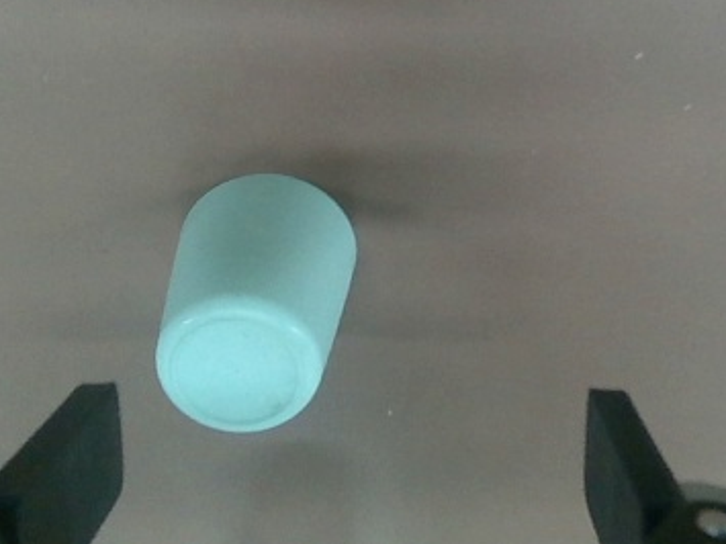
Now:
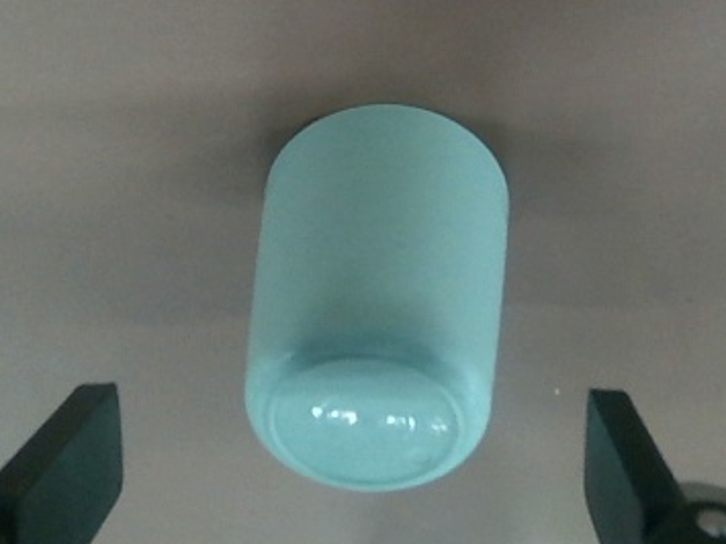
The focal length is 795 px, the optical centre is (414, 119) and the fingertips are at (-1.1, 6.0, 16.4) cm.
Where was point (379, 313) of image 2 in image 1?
[260, 294]
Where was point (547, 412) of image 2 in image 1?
[380, 429]
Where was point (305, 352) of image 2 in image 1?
[203, 317]
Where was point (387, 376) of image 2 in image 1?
[259, 339]
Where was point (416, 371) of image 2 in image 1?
[279, 337]
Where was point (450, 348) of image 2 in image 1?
[300, 323]
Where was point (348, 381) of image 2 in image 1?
[232, 340]
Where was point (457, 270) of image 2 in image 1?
[311, 280]
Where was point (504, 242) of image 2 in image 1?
[349, 276]
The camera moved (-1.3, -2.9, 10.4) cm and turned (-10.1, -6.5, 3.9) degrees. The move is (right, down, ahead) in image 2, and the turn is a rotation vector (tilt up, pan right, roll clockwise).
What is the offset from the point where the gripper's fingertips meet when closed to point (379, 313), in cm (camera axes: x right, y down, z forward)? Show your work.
In image 1: (260, 294)
Lens distortion: small
Corrected for the turn = (260, 294) rotated by (10.1, 6.5, -3.9) degrees = (362, 156)
Disparity in y = 156 - 313 = -157 px
Pixels from centre = 156 - 119 = 37 px
Depth = (focal length * move down - pixels from centre * move ahead) / disparity = (795 * (-2.9) - 37 * 10.4) / (-157) = (-2305.5 - 384.8) / (-157) = -2690.3 / (-157) = 17.1 cm
Right of the camera = (x - centre x) * depth / focal length = (379 - 414) * 17.1 / 795 = -0.8 cm
Down from the camera = (y - centre y) * depth / focal length = (313 - 119) * 17.1 / 795 = 4.2 cm
Offset = (right, down, depth) - fingertips = (-0.8, 4.2, 17.1) - (-1.1, 6.0, 16.4) = (0.3, -1.8, 0.7) cm
Would closing now pinch that exact spot? maybe
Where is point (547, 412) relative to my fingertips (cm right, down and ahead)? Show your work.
In image 1: (380, 429)
Lens distortion: small
Corrected for the turn = (380, 429) rotated by (10.1, 6.5, -3.9) degrees = (485, 276)
Disparity in y = 276 - 412 = -136 px
Pixels from centre = 276 - 119 = 157 px
Depth = (focal length * move down - pixels from centre * move ahead) / disparity = (795 * (-2.9) - 157 * 10.4) / (-136) = (-2305.5 - 1632.8) / (-136) = -3938.3 / (-136) = 29.0 cm
Right of the camera = (x - centre x) * depth / focal length = (547 - 414) * 29.0 / 795 = 4.9 cm
Down from the camera = (y - centre y) * depth / focal length = (412 - 119) * 29.0 / 795 = 10.7 cm
Offset = (right, down, depth) - fingertips = (4.9, 10.7, 29.0) - (-1.1, 6.0, 16.4) = (6.0, 4.7, 12.6) cm
Would closing now pinch that exact spot? no
